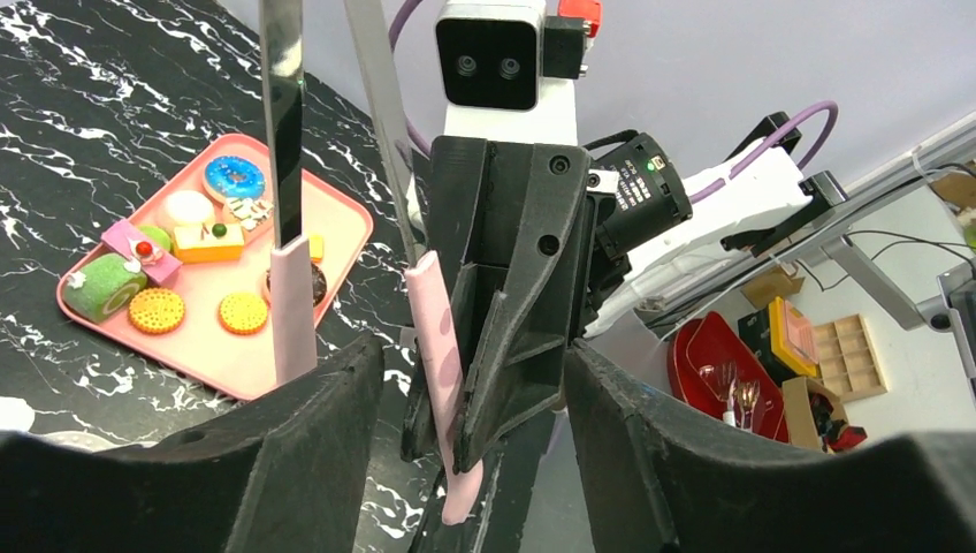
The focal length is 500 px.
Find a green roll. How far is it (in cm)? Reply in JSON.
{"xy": [103, 287], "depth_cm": 43.4}
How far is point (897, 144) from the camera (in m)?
0.65
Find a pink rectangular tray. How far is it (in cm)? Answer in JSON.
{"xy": [225, 360], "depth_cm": 50.0}
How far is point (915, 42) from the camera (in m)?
0.57
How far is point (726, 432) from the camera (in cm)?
7.8
